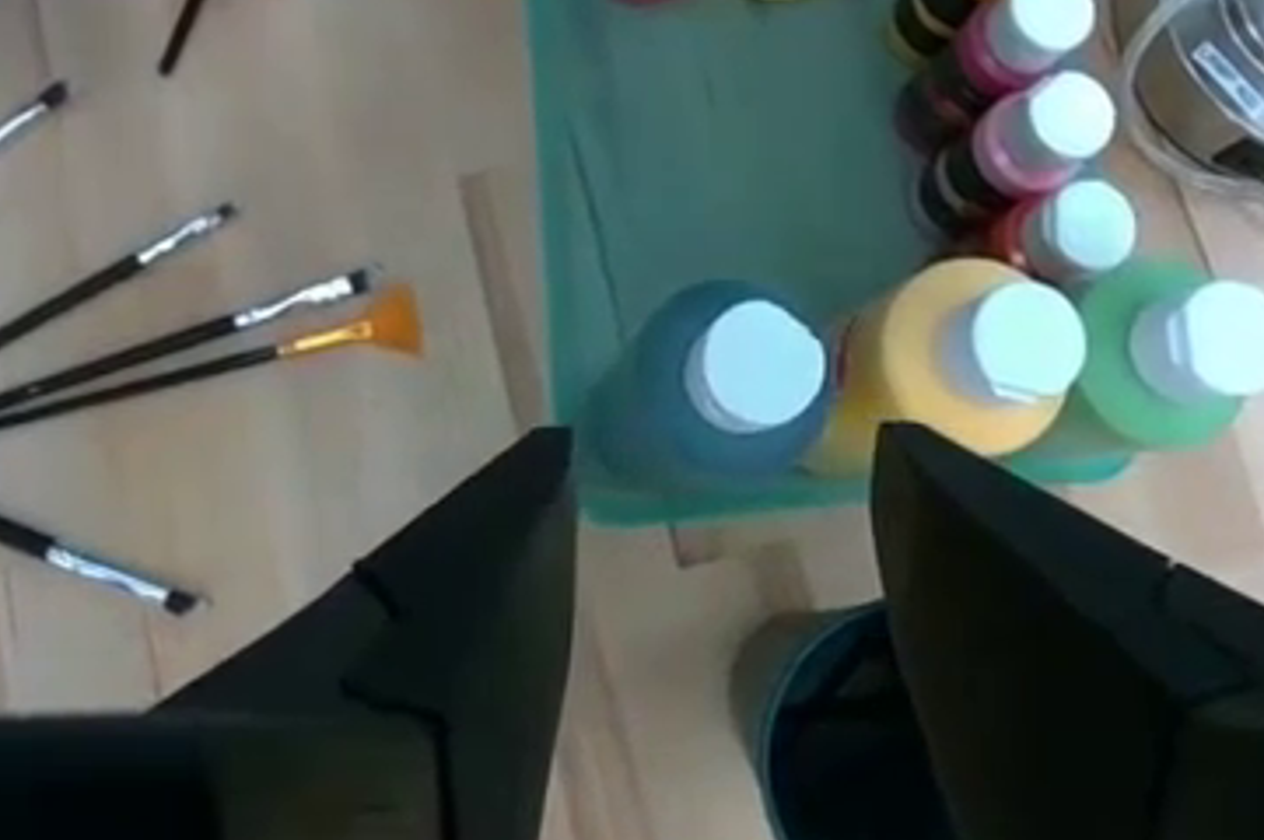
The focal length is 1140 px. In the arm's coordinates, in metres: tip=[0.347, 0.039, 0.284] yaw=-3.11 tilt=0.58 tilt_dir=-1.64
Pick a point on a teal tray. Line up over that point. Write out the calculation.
Teal tray: pixel (723, 155)
Going straight down, the gripper lands at: (617, 522)
Error right in the image ≈ 0.039 m
Error up in the image ≈ 0.135 m
Image right, in the arm's axes = (cos(yaw), sin(yaw)) = (cos(-3.11), sin(-3.11)) = (-1.000, -0.032)
Image up, in the arm's axes = (-sin(yaw), cos(yaw)) = (0.032, -1.000)
Move = error right · image right + error up · image up = 0.039 · (-1.000, -0.032) + 0.135 · (0.032, -1.000) = (-0.035, -0.136) m
Target = tip + move = (0.347, 0.039) + (-0.035, -0.136) = (0.312, -0.097) m
Distance to move = √((-0.035)² + (-0.136)²) = 0.140 m
Lined up already (within 0.02 m)? 0.140 ≥ 0.02, so no
